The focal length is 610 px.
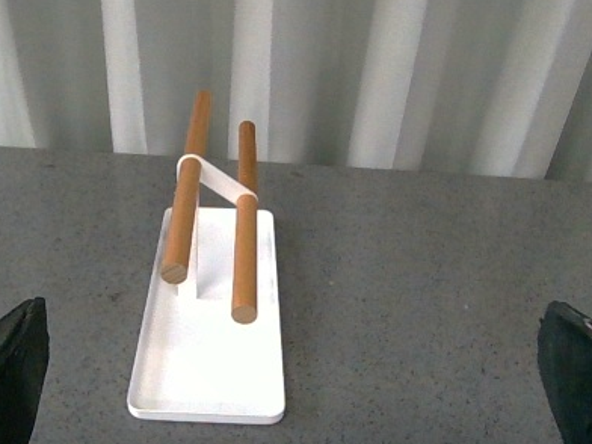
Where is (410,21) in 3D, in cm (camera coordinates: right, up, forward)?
(11.5, 20.4, 61.9)

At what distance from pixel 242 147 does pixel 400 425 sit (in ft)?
0.793

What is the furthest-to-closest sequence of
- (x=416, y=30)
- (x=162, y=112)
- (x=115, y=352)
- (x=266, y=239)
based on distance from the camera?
(x=162, y=112)
(x=416, y=30)
(x=266, y=239)
(x=115, y=352)

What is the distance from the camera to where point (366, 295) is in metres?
0.530

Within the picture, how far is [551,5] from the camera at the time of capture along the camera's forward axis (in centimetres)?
63.4

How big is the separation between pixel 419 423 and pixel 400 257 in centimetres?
19.0

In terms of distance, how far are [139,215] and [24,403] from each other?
0.523 meters

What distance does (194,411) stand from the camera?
0.407m

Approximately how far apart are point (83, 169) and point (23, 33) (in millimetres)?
161

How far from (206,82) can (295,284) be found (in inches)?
11.28

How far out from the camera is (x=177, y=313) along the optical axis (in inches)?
18.90

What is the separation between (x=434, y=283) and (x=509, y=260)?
9.3 centimetres

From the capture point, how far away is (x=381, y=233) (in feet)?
2.016

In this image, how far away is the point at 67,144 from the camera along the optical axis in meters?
0.732

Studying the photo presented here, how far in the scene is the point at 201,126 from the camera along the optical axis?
1.524ft

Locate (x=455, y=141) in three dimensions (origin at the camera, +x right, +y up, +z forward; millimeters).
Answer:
(194, 100, 761)

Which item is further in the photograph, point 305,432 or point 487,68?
point 487,68

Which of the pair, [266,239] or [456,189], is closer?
[266,239]

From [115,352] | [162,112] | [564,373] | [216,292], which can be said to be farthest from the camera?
[162,112]

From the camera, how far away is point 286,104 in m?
0.674

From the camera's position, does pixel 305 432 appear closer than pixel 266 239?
Yes

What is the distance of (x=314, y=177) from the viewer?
69.8 centimetres

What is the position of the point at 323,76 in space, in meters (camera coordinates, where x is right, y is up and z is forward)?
(0.030, 0.165, 0.682)
